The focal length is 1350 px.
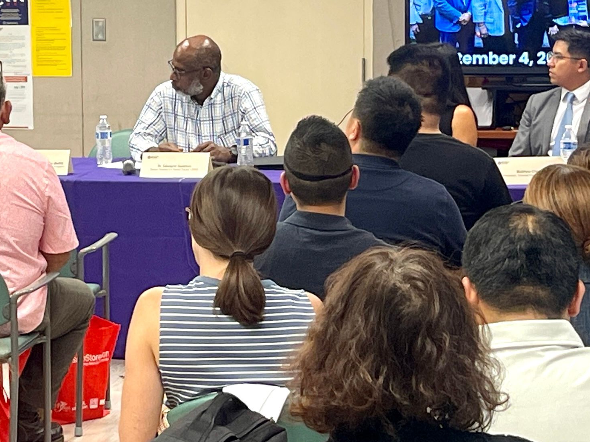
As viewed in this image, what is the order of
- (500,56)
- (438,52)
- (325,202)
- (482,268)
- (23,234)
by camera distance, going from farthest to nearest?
1. (500,56)
2. (438,52)
3. (23,234)
4. (325,202)
5. (482,268)

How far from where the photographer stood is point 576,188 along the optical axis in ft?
10.3

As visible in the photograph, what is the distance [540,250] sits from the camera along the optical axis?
7.11 feet

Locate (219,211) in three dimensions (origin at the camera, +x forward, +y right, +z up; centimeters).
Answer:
(281, -16, 2)

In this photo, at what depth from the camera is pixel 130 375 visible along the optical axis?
274cm

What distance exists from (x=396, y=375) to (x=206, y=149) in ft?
13.7

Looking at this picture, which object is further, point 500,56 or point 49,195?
point 500,56

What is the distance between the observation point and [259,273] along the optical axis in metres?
3.24

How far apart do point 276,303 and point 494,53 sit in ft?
15.9

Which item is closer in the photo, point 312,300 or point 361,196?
point 312,300

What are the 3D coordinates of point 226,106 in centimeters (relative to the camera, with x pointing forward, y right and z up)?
(620, -32, 53)

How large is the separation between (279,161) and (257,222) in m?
2.84

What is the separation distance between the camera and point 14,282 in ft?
14.0

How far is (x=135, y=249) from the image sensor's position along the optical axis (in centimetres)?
542

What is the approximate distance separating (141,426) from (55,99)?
5690mm

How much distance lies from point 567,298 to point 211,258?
91cm

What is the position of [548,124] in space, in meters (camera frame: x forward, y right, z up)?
(6.05, 1.13, 0.43)

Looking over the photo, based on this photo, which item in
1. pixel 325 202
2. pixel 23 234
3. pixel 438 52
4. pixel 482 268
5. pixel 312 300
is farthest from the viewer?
pixel 438 52

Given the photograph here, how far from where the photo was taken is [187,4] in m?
7.96

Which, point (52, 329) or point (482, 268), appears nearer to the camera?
point (482, 268)

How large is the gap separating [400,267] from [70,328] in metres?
3.02

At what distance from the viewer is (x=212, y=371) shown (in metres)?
2.71

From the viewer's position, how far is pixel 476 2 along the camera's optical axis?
7354 mm
